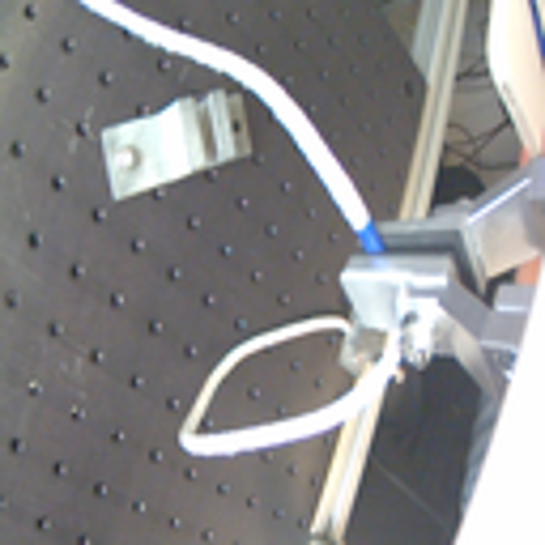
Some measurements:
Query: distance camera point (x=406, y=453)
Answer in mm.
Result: 631mm
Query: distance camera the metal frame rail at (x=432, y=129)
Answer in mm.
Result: 402mm
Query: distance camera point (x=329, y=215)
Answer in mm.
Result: 305mm
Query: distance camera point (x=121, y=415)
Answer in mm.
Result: 223mm
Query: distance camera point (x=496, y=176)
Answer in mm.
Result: 1659mm
